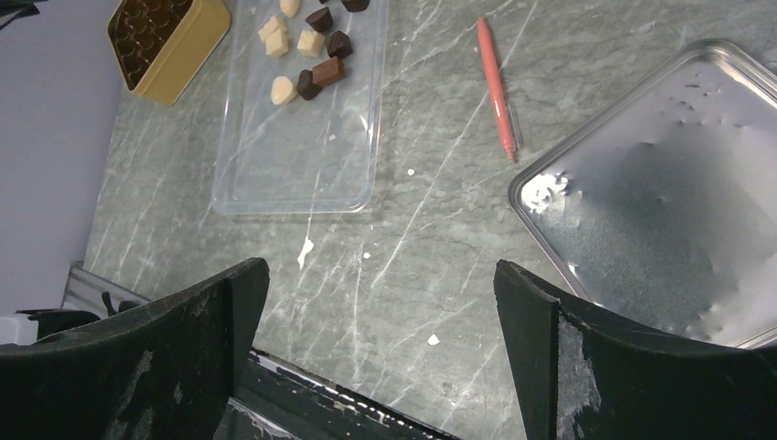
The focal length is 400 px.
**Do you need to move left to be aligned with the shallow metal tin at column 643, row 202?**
No

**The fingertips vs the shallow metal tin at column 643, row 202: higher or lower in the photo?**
The fingertips are lower in the photo.

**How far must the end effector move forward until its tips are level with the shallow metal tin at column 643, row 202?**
11.5 centimetres from the fingertips.

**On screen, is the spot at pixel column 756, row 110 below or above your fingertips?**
In the image, the spot at pixel column 756, row 110 is above the fingertips.

